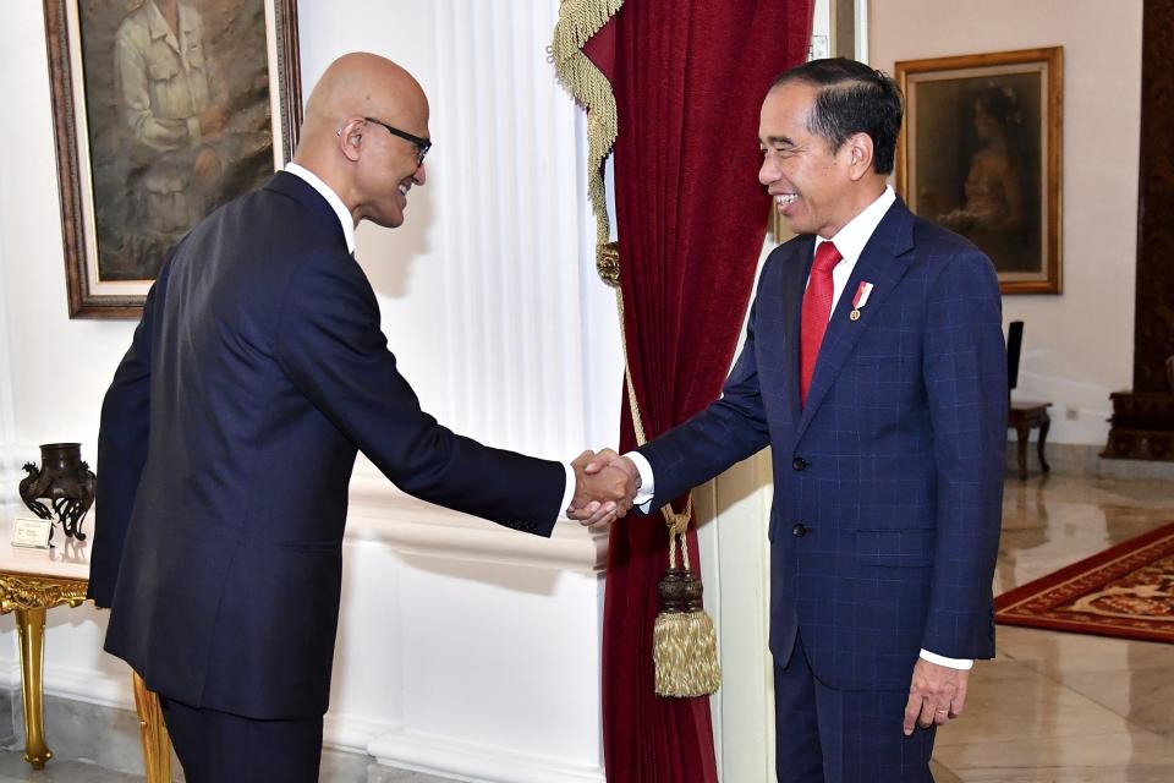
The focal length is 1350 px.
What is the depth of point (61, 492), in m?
4.535
